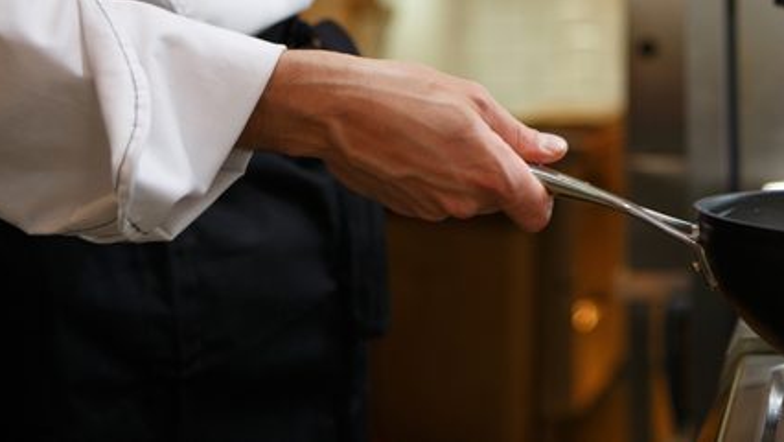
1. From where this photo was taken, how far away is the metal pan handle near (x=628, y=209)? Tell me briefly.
108.3 centimetres from the camera.
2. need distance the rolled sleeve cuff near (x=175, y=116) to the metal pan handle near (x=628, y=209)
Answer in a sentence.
That's roughly 25.3 centimetres.
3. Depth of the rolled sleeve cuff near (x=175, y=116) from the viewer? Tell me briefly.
Roughly 110.0 centimetres.
